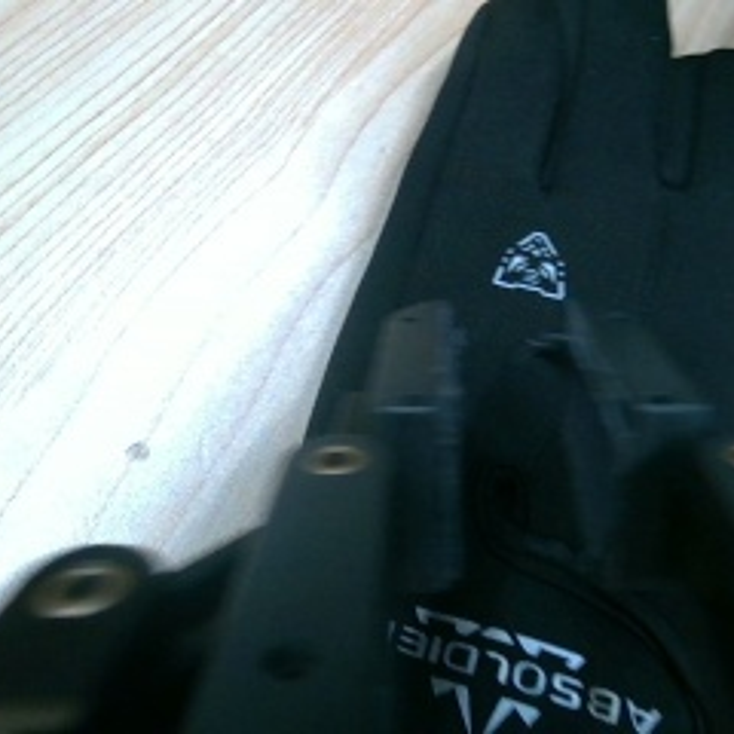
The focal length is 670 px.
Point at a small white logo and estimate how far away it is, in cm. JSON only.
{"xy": [533, 267], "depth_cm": 13.4}
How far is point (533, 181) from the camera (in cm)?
15.0
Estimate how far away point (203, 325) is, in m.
0.142
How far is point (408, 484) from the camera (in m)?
0.080
